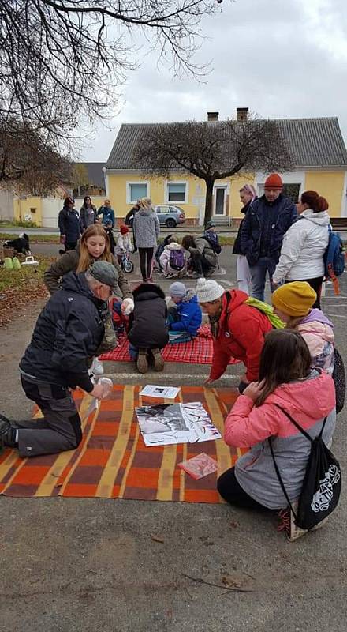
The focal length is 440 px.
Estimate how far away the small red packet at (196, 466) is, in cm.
285.5
